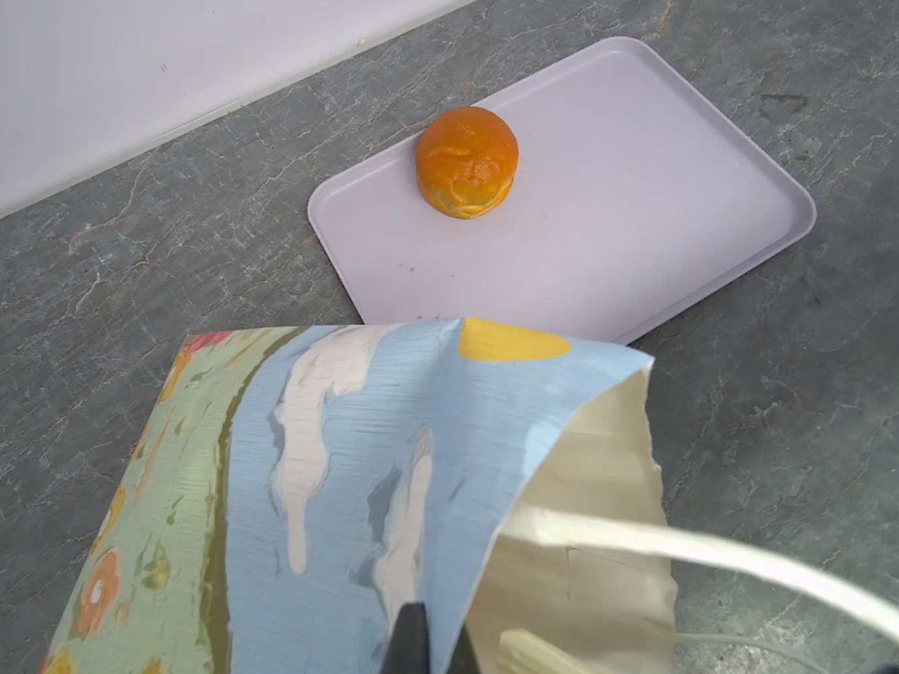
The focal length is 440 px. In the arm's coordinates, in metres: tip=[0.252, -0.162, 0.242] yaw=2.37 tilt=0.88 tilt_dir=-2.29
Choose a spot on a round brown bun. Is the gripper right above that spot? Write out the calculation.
Round brown bun: at (467, 145)
Spot straight below the gripper: (439, 601)
Error right in the picture ≈ 0.035 m
Error up in the picture ≈ 0.328 m
Picture right, in the arm's axes = (cos(yaw), sin(yaw)) = (cos(2.37), sin(2.37)) = (-0.717, 0.697)
Picture up, in the arm's axes = (-sin(yaw), cos(yaw)) = (-0.697, -0.717)
Move = error right * picture right + error up * picture up = 0.035 * (-0.717, 0.697) + 0.328 * (-0.697, -0.717) = (-0.254, -0.211) m
Goal = tip + move = (0.252, -0.162) + (-0.254, -0.211) = (-0.002, -0.373) m
Distance to move = sqrt((-0.254)^2 + (-0.211)^2) = 0.330 m
Lined up (within 0.02 m)? 0.330 >= 0.02, so no
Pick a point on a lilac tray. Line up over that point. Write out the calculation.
Lilac tray: at (650, 205)
Spot straight below the gripper: (439, 601)
Error right in the picture ≈ 0.198 m
Error up in the picture ≈ 0.297 m
Picture right, in the arm's axes = (cos(yaw), sin(yaw)) = (cos(2.37), sin(2.37)) = (-0.717, 0.697)
Picture up, in the arm's axes = (-sin(yaw), cos(yaw)) = (-0.697, -0.717)
Move = error right * picture right + error up * picture up = 0.198 * (-0.717, 0.697) + 0.297 * (-0.697, -0.717) = (-0.349, -0.075) m
Goal = tip + move = (0.252, -0.162) + (-0.349, -0.075) = (-0.097, -0.237) m
Distance to move = sqrt((-0.349)^2 + (-0.075)^2) = 0.357 m
Lined up before the move (within 0.02 m)? 0.357 >= 0.02, so no
